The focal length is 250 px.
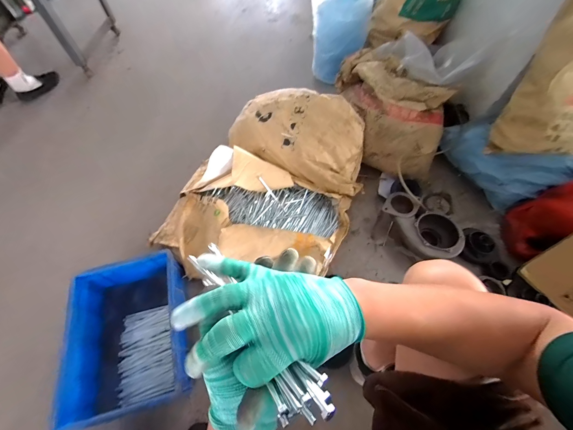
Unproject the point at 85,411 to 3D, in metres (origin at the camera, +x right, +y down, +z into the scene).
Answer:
(-0.507, 0.494, 0.631)

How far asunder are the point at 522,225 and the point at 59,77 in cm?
230.0

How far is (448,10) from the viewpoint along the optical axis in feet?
3.803

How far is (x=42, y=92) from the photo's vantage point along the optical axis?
4.536ft

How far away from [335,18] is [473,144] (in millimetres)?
808

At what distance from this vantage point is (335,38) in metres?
1.188

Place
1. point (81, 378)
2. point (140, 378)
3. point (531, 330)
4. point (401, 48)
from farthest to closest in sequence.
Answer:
point (401, 48) > point (140, 378) > point (81, 378) > point (531, 330)

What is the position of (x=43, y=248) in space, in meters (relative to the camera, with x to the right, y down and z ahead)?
(-0.932, 0.127, 0.959)

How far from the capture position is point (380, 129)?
0.939 m

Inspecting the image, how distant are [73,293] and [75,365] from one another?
19.2cm

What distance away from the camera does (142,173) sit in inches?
46.71

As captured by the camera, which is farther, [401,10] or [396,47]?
[401,10]

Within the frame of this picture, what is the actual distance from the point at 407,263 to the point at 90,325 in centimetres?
102.2

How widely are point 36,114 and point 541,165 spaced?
2.377 metres

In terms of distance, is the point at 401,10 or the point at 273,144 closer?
the point at 273,144

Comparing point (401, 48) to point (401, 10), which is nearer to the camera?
point (401, 48)

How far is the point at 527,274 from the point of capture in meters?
0.777

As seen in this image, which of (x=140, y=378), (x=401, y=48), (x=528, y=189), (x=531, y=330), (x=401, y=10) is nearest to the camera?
(x=531, y=330)

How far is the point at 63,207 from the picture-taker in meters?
1.010

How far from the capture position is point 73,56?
1322 millimetres

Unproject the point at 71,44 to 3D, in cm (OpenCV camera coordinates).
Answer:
(-110.7, -87.7, 128.3)

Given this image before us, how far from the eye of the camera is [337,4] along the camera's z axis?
1.091 metres

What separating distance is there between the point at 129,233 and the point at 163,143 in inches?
18.33
